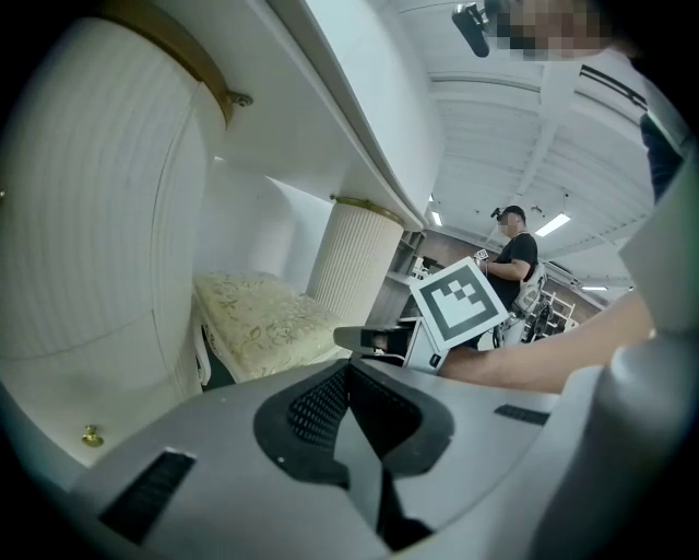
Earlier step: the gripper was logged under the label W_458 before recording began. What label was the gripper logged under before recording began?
The gripper was logged under the label W_458.
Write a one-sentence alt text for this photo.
A fisheye view from a gripper shows cream-coloured furniture with a floral cushioned surface on the left and a person in a black cap standing in the background.
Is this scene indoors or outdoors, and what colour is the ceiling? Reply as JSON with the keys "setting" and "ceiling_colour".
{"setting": "indoors", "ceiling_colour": "white"}
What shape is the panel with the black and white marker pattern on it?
Flat and square
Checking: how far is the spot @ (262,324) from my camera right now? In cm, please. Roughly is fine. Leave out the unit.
26
